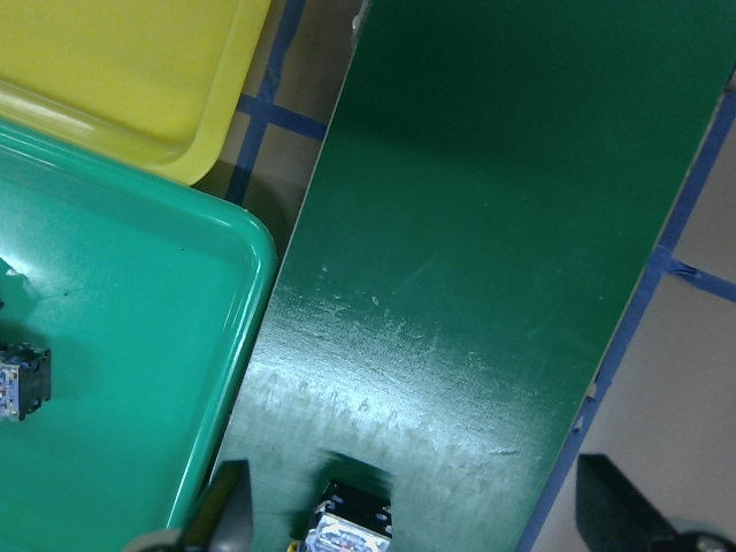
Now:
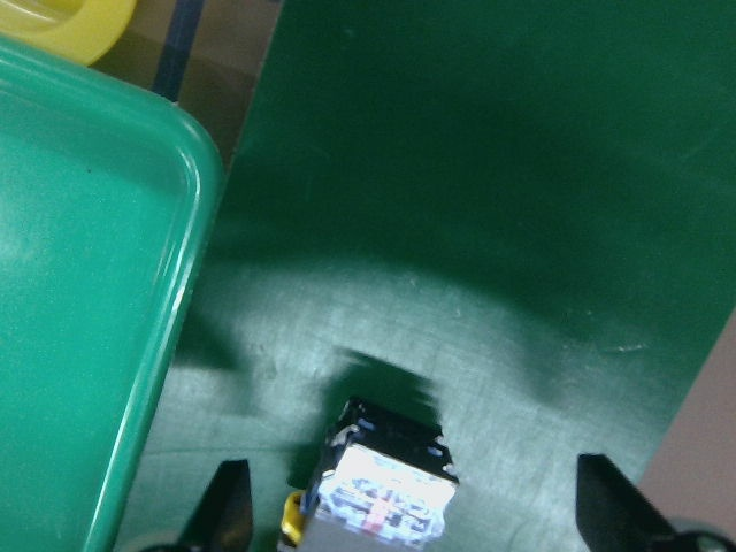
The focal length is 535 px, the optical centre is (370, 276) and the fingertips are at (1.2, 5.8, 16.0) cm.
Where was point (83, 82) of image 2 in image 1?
[185, 196]
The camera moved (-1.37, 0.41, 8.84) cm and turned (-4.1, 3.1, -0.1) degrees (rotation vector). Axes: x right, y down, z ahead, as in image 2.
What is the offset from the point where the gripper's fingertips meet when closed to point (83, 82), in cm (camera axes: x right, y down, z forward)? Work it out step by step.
In image 1: (185, 196)
Lens distortion: small
Corrected for the turn = (185, 196) rotated by (4.1, -3.1, 0.1) degrees = (149, 154)
Parallax in y = 154 − 82 = 72 px
Pixels from centre = 154 − 276 = -122 px
Depth = (focal length × move down − pixels from centre × move ahead) ÷ parallax = (535 × 0.41 − (-122) × 8.84) ÷ 72 = (219.35 − (-1078.48)) ÷ 72 = 1297.83 ÷ 72 = 18.0 cm
Right of the camera = (x − centre x) × depth ÷ focal length = (83 − 370) × 18.0 ÷ 535 = -9.7 cm
Down from the camera = (y − centre y) × depth ÷ focal length = (82 − 276) × 18.0 ÷ 535 = -6.5 cm
Offset = (right, down, depth) − fingertips = (-9.7, -6.5, 18.0) − (1.2, 5.8, 16.0) = (-10.9, -12.3, 2.0) cm
Between the fingers? no
